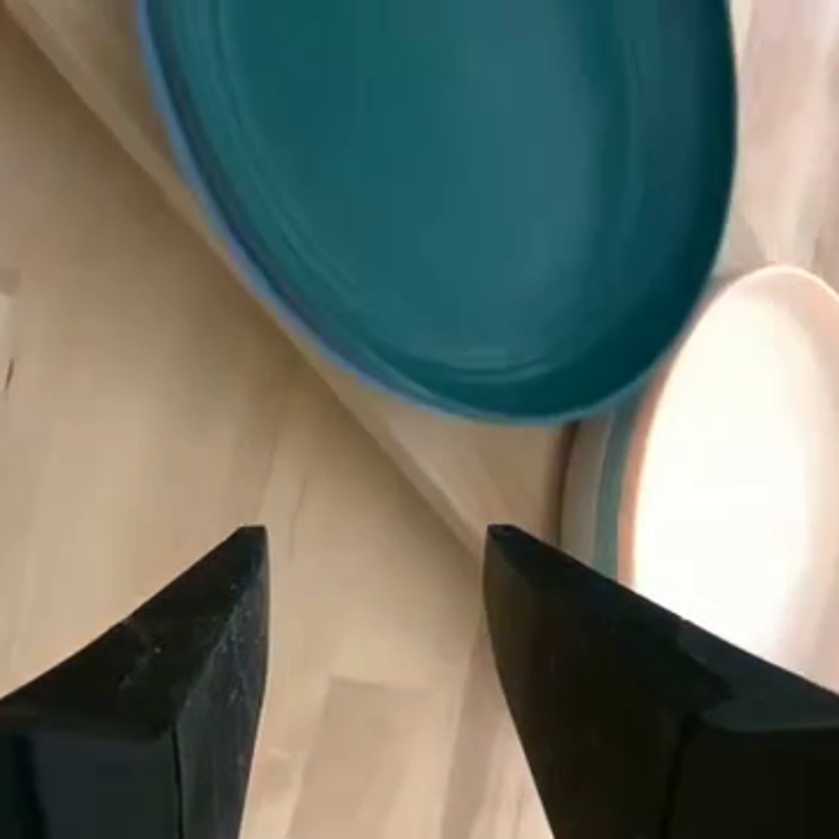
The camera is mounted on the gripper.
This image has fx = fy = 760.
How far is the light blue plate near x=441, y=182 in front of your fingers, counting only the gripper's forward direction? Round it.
roughly 11 centimeters
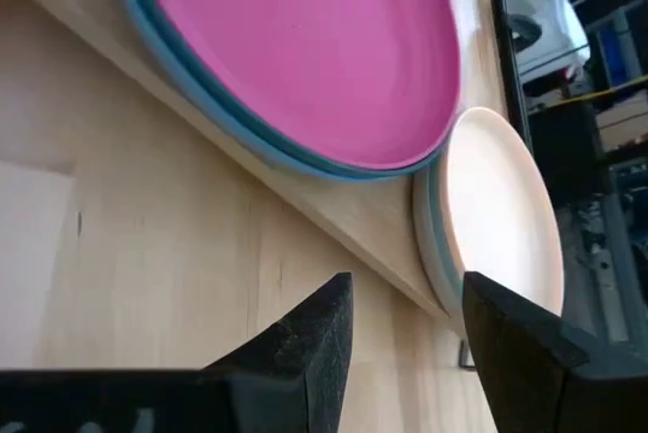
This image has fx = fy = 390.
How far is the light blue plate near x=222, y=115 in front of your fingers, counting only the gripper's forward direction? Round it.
roughly 5 centimeters
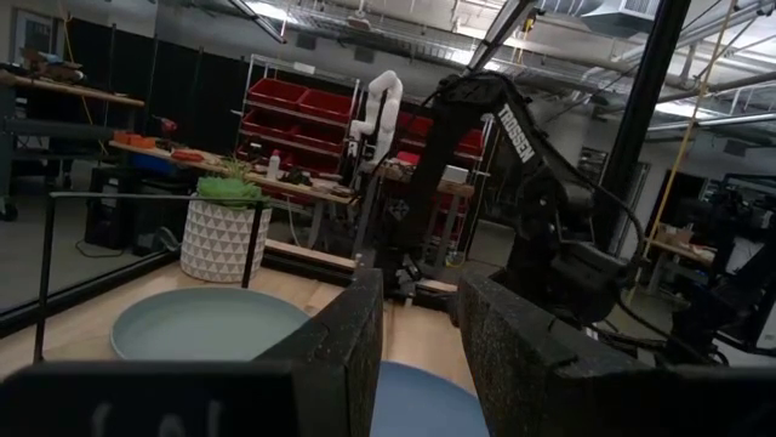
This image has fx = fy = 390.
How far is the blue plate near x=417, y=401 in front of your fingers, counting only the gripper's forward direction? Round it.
roughly 18 centimeters
